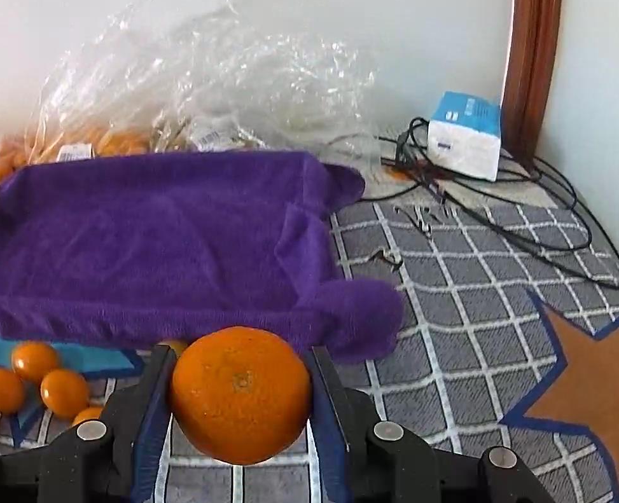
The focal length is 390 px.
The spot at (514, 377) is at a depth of 23.3 centimeters.
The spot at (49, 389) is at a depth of 18.8 centimeters.
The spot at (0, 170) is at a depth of 37.7 centimeters.
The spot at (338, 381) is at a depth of 9.5 centimeters.
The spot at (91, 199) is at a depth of 36.5 centimeters.
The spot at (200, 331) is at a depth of 22.9 centimeters.
